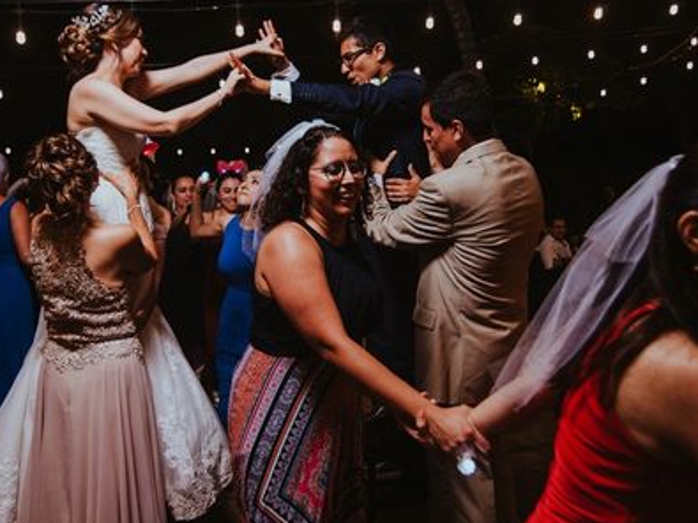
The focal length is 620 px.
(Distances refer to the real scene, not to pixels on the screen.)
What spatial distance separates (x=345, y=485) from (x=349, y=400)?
0.31 meters

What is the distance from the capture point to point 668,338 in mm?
1204

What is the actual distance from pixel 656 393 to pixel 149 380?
1.93 metres

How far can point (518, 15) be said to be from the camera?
11953mm

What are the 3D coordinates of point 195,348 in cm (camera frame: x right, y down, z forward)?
(-139, 78, 552)

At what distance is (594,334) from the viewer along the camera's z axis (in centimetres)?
145

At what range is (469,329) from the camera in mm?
2717

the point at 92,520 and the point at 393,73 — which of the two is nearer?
the point at 92,520

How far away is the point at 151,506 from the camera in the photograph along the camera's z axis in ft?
7.63

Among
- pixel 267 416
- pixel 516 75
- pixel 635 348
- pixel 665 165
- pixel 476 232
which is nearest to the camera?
pixel 635 348

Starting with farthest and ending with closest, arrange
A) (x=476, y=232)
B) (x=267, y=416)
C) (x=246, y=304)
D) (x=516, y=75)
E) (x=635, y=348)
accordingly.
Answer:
(x=516, y=75) > (x=246, y=304) > (x=476, y=232) > (x=267, y=416) > (x=635, y=348)

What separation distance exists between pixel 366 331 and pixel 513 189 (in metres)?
0.90

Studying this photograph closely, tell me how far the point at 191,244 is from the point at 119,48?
2728 millimetres

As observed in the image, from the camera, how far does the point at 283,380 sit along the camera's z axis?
7.10ft

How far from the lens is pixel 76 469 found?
221cm

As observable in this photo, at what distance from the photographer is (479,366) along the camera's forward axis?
108 inches

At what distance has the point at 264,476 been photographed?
2.16m

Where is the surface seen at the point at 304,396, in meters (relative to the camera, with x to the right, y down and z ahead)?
(-0.16, 0.46, 2.15)

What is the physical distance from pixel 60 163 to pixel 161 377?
102 centimetres

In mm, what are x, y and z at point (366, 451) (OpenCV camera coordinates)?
(74, 899, 3044)

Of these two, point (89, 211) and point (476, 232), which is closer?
point (89, 211)

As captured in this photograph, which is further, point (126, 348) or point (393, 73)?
point (393, 73)

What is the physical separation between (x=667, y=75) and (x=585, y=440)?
18117 mm
